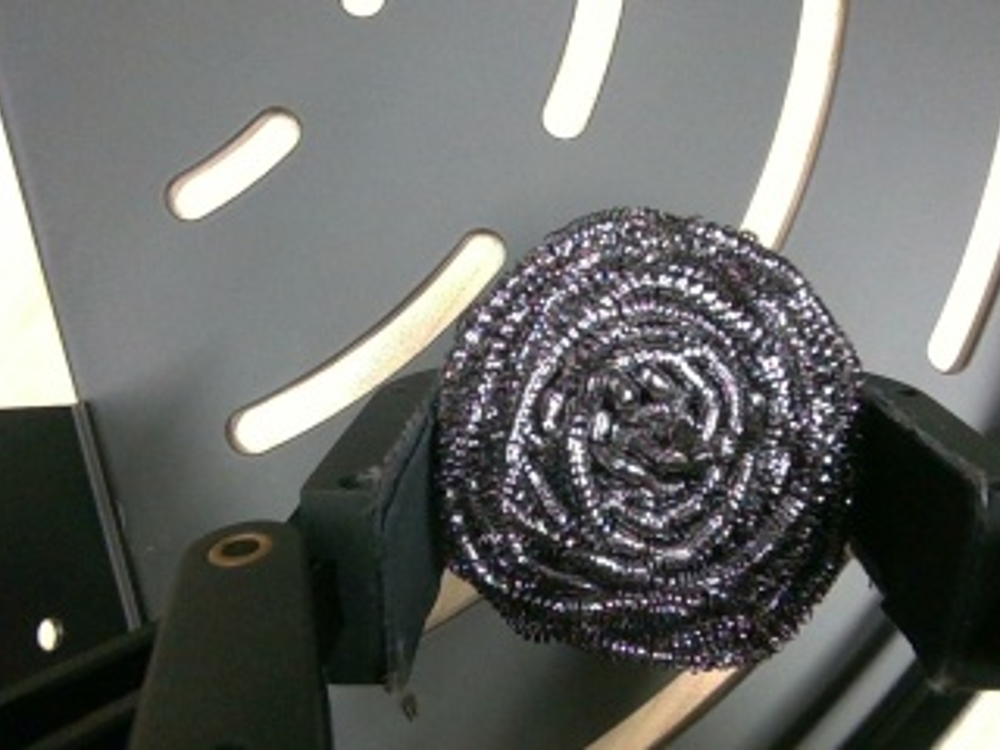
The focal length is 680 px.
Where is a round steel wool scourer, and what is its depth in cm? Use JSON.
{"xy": [651, 379], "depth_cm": 8.3}
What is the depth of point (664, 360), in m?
0.083
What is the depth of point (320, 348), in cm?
11.8
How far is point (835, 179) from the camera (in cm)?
12.3
